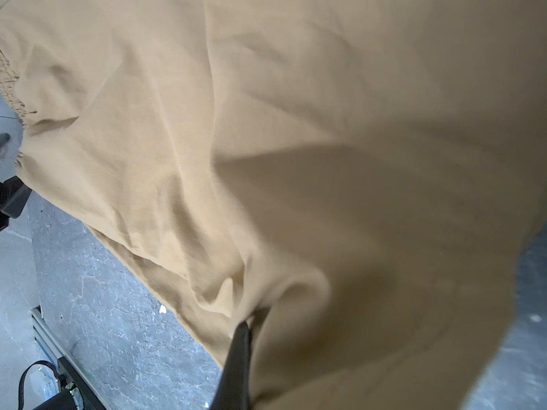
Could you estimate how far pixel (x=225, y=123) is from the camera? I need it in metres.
That's 0.128 metres.

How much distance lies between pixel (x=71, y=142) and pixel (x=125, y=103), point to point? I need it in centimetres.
Estimated: 8.6 centimetres.

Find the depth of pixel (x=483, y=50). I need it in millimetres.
Roughly 91 millimetres from the viewpoint.

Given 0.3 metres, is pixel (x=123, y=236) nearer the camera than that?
Yep

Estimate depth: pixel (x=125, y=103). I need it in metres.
It's 0.176 metres away.

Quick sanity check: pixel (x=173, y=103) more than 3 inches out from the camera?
Yep

